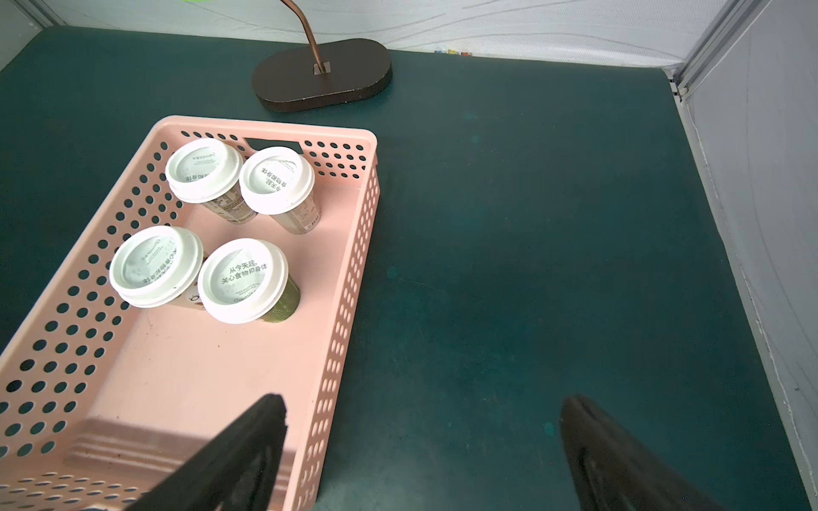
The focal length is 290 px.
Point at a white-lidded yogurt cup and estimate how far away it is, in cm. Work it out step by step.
Location: (277, 178)
Edge pixels: (268, 214), (303, 157)
Apparent size = √((303 − 268)² + (214 − 157)²) = 67 px
Physical size ≈ 6.6 cm
Distance from the camera = focal length × physical size / apparent size = 290 × 6.6 / 67 = 28.6 cm
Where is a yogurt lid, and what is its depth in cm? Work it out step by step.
Location: (157, 261)
Edge pixels: (133, 236), (181, 292)
Apparent size = √((181 − 133)² + (292 − 236)²) = 74 px
Physical size ≈ 7.1 cm
Distance from the camera = focal length × physical size / apparent size = 290 × 7.1 / 74 = 27.8 cm
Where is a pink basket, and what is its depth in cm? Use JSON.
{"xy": [126, 384], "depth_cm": 28.7}
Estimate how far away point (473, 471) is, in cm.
25.4
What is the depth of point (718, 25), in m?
0.41
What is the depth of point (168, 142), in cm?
32.6
